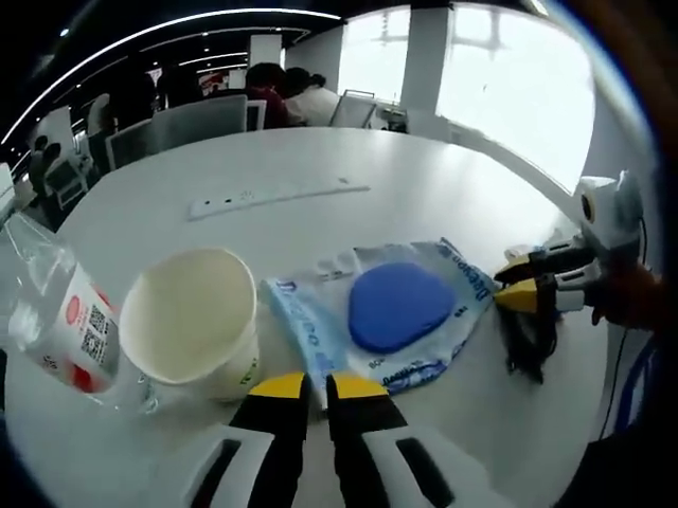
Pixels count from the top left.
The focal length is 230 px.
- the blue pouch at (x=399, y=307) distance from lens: 7.1 in
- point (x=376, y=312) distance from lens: 6.9 in
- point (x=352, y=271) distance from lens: 8.1 in
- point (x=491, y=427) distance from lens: 4.4 in
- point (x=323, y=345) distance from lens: 6.0 in
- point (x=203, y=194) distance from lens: 13.2 in
